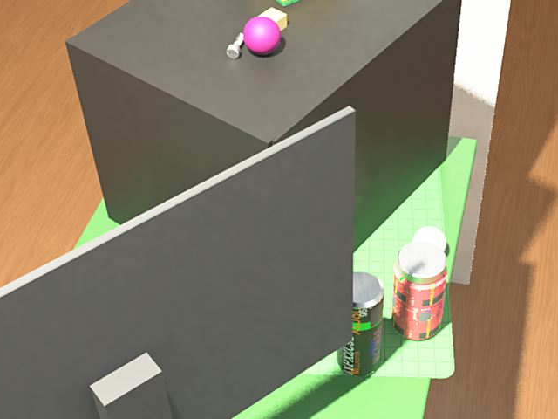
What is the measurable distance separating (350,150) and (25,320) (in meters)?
0.31

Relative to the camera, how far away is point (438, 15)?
1.16 meters

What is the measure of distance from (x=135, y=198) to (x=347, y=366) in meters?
0.36

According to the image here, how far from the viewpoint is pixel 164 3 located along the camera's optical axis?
46.02 inches

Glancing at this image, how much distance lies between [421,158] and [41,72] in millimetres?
1765

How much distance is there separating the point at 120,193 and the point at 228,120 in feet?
1.01

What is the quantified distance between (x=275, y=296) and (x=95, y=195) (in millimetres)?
1592

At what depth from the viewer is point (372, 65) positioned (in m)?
1.08

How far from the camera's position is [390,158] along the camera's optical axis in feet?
4.01

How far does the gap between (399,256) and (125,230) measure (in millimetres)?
456

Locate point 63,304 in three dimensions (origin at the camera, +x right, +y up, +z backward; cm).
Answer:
(-16.3, -7.1, -72.1)

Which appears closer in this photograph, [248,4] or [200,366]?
[200,366]

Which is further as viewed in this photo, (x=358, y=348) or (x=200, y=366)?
(x=358, y=348)

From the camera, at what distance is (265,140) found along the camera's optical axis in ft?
3.21

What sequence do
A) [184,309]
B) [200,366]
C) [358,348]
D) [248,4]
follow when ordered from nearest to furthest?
[184,309]
[200,366]
[358,348]
[248,4]

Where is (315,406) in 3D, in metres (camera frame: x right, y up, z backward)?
(0.042, -0.227, -1.097)

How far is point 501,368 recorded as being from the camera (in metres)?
1.98

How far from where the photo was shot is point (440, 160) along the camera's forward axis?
1.37 meters

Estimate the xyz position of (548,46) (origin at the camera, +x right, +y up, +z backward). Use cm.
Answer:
(78.7, 47.4, -276.9)

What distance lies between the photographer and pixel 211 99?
103.1 centimetres

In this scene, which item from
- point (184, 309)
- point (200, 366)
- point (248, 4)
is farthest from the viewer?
point (248, 4)

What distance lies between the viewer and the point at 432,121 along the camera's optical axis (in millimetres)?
1281
